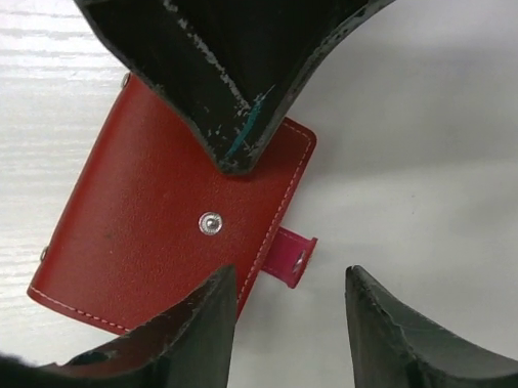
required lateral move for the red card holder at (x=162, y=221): left
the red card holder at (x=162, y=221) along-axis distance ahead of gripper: 0.026 m
